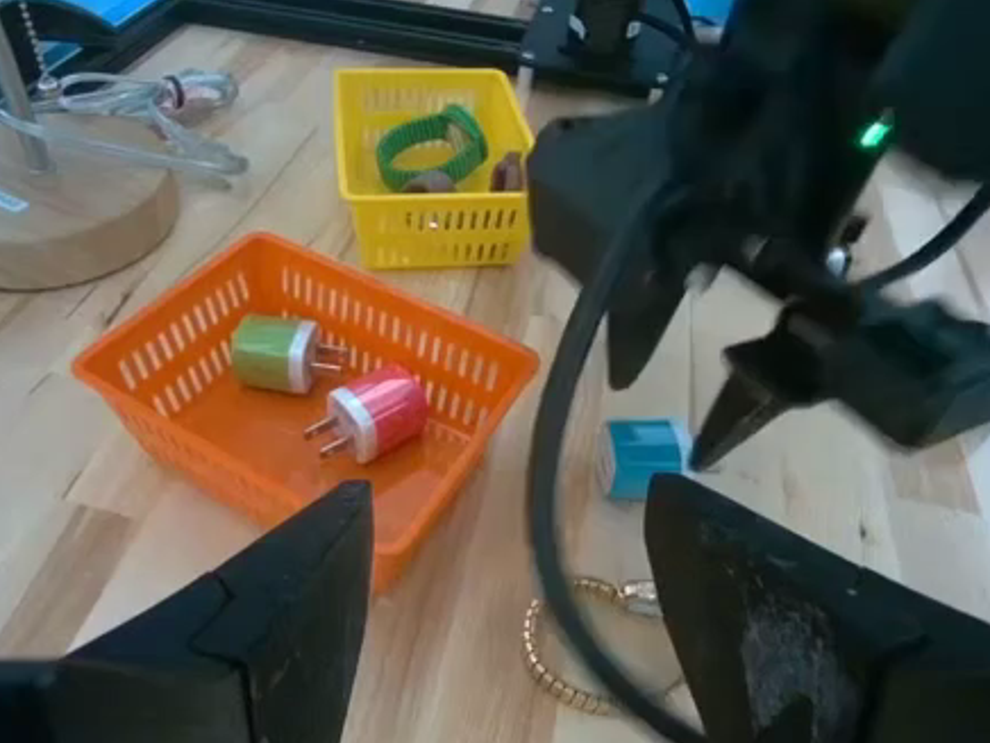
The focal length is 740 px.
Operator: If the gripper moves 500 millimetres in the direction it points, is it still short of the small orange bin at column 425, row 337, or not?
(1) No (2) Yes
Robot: (1) No
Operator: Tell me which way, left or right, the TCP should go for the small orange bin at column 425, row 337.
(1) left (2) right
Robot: (1) left
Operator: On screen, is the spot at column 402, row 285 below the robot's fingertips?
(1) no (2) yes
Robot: (1) no
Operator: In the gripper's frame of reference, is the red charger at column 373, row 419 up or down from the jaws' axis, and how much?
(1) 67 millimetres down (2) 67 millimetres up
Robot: (1) 67 millimetres down
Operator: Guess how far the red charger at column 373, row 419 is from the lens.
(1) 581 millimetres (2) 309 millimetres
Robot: (2) 309 millimetres
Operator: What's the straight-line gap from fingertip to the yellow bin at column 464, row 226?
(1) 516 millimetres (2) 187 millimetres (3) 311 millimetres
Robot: (3) 311 millimetres
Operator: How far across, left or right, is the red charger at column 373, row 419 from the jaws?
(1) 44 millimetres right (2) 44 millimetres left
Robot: (2) 44 millimetres left
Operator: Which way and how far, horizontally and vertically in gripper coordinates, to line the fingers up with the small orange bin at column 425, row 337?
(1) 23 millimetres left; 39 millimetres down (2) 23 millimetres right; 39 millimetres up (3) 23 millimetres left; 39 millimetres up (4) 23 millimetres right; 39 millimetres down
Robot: (1) 23 millimetres left; 39 millimetres down
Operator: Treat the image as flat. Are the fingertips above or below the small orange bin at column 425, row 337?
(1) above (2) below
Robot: (2) below
